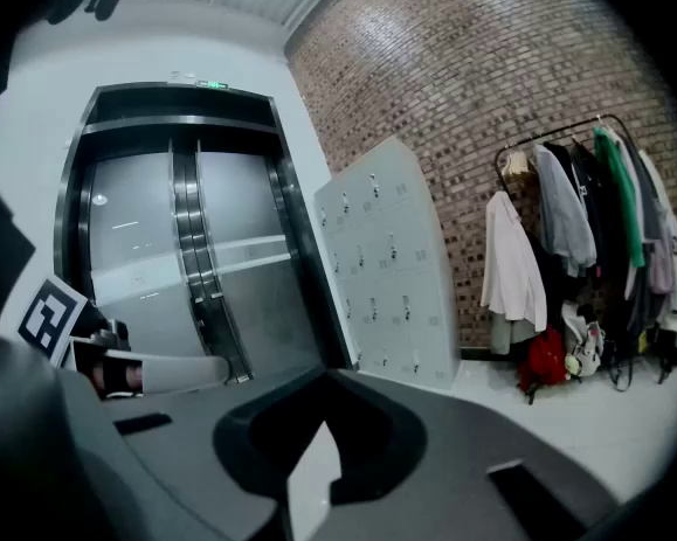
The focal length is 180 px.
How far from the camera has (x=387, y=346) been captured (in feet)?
4.547

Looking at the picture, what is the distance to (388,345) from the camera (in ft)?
4.507

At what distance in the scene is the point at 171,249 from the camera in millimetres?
929

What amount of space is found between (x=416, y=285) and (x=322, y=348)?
1.110 meters

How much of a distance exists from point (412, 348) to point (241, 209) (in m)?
1.823

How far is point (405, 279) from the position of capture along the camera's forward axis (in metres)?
1.184

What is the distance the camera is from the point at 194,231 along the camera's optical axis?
3.543 ft

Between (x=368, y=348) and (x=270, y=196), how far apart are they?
1.750m

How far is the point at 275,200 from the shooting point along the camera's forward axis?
1637mm

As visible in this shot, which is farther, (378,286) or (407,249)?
(378,286)

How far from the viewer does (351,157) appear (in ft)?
5.758

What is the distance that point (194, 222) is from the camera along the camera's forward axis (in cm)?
108.7

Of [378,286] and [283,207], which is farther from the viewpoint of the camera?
[283,207]

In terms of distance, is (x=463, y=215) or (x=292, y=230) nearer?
(x=463, y=215)

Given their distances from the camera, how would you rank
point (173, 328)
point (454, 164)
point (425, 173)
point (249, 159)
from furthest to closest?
point (249, 159) → point (425, 173) → point (454, 164) → point (173, 328)

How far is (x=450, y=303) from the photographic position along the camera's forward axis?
3.872ft

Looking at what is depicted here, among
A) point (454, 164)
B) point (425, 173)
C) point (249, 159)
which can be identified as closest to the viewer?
point (454, 164)

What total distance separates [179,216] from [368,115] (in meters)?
1.996

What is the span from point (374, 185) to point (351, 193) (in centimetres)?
22.2

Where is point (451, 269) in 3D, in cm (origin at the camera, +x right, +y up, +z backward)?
(93.0, 1.2, -131.8)

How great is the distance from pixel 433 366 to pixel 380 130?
2116 millimetres

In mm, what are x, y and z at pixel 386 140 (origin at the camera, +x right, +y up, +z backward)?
(341, 896, -1048)

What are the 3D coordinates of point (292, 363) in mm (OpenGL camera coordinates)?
(-407, -850, -1445)
